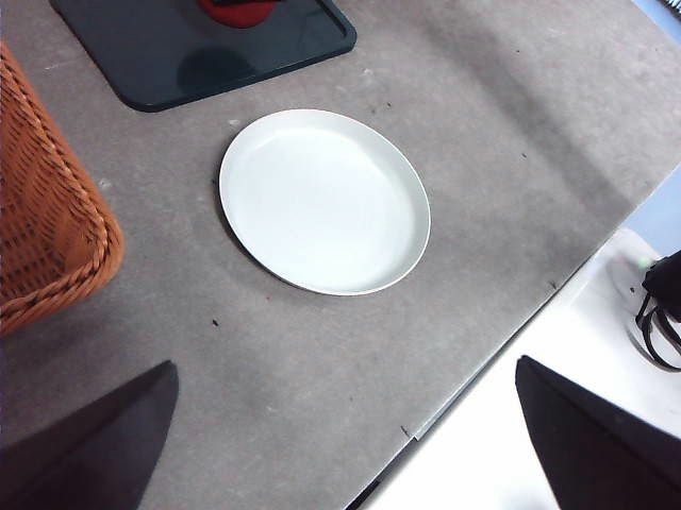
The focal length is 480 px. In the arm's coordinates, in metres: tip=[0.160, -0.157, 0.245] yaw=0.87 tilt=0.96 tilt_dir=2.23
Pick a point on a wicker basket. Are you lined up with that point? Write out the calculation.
Wicker basket: pixel (60, 231)
Going straight down, the gripper lands at: (249, 491)
Error right in the image ≈ -0.141 m
Error up in the image ≈ 0.141 m
Image right, in the arm's axes = (cos(yaw), sin(yaw)) = (cos(0.87), sin(0.87)) = (0.645, 0.764)
Image up, in the arm's axes = (-sin(yaw), cos(yaw)) = (-0.764, 0.645)
Move = error right × image right + error up × image up = -0.141 × (0.645, 0.764) + 0.141 × (-0.764, 0.645) = (-0.199, -0.017) m
New position = tip + move = (0.160, -0.157) + (-0.199, -0.017) = (-0.039, -0.174) m
Length of the move = √((-0.199)² + (-0.017)²) = 0.200 m
Lined up (within 0.02 m)? 0.200 ≥ 0.02, so no
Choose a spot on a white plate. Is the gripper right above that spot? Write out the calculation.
White plate: pixel (325, 202)
Going straight down, the gripper lands at: (249, 491)
Error right in the image ≈ 0.038 m
Error up in the image ≈ 0.230 m
Image right, in the arm's axes = (cos(yaw), sin(yaw)) = (cos(0.87), sin(0.87)) = (0.645, 0.764)
Image up, in the arm's axes = (-sin(yaw), cos(yaw)) = (-0.764, 0.645)
Move = error right × image right + error up × image up = 0.038 × (0.645, 0.764) + 0.230 × (-0.764, 0.645) = (-0.151, 0.177) m
New position = tip + move = (0.160, -0.157) + (-0.151, 0.177) = (0.009, 0.020) m
Length of the move = √((-0.151)² + 0.177²) = 0.233 m
Lined up (within 0.02 m)? 0.233 ≥ 0.02, so no
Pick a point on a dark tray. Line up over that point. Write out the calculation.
Dark tray: pixel (164, 55)
Going straight down, the gripper lands at: (249, 491)
Error right in the image ≈ -0.118 m
Error up in the image ≈ 0.348 m
Image right, in the arm's axes = (cos(yaw), sin(yaw)) = (cos(0.87), sin(0.87)) = (0.645, 0.764)
Image up, in the arm's axes = (-sin(yaw), cos(yaw)) = (-0.764, 0.645)
Move = error right × image right + error up × image up = -0.118 × (0.645, 0.764) + 0.348 × (-0.764, 0.645) = (-0.342, 0.134) m
New position = tip + move = (0.160, -0.157) + (-0.342, 0.134) = (-0.182, -0.023) m
Length of the move = √((-0.342)² + 0.134²) = 0.367 m
Already lined up (within 0.02 m)? 0.367 ≥ 0.02, so no
